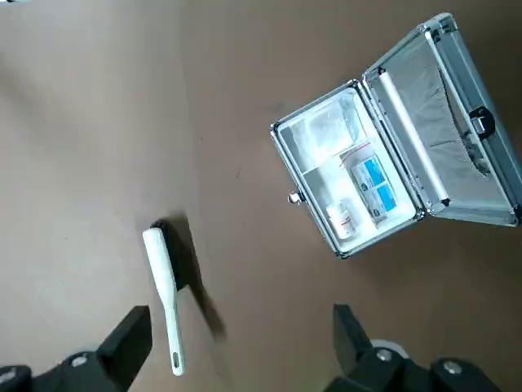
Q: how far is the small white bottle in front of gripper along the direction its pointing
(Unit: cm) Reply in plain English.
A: 37.0 centimeters along the approach axis.
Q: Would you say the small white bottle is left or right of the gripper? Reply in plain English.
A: My answer: right.
